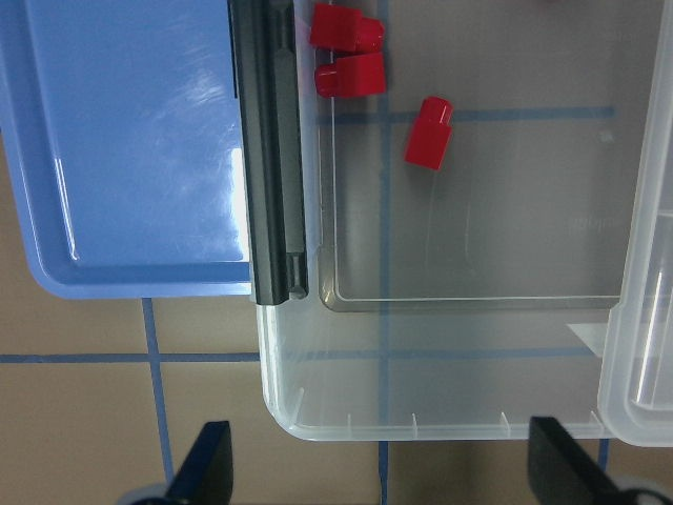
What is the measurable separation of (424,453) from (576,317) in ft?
0.705

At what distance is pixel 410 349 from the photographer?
19.32 inches

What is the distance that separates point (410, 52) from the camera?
41.9 centimetres

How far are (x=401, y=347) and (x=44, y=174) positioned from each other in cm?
37.4

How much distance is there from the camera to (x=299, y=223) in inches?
11.45

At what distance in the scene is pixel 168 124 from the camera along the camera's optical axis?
44.1 cm

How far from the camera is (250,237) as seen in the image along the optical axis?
11.36 inches

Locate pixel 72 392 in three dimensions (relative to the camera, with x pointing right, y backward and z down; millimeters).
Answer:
(-285, -519, 148)

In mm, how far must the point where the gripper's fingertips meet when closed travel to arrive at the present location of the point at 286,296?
150

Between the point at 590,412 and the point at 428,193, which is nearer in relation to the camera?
the point at 590,412

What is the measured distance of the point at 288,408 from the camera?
32.5 centimetres

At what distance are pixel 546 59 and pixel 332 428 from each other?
349 millimetres

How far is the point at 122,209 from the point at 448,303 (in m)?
0.325

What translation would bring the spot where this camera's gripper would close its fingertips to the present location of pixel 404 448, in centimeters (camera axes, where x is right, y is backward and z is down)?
(5.8, -36.7, 15.2)

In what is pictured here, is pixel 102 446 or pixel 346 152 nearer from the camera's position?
pixel 346 152

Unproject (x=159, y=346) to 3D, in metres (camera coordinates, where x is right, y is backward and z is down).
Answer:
(-0.185, -0.501, 0.095)

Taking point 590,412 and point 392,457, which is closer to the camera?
point 590,412

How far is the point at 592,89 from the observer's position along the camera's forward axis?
16.67 inches

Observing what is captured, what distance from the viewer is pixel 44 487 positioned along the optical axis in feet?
1.814

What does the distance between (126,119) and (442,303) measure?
341mm

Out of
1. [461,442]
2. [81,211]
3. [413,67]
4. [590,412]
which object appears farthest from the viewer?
[461,442]

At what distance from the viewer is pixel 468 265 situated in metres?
0.468

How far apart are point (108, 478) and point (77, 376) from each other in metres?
0.129

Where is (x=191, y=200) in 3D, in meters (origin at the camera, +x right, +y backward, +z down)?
(-0.138, -0.458, -0.051)

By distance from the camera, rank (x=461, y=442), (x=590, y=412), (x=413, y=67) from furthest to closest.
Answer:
(x=461, y=442)
(x=413, y=67)
(x=590, y=412)

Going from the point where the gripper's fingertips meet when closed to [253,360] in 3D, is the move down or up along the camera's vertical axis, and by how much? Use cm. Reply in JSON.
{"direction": "down", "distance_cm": 5.2}

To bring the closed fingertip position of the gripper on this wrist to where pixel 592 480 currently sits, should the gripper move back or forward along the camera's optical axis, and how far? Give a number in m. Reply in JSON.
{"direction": "back", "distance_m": 0.050}
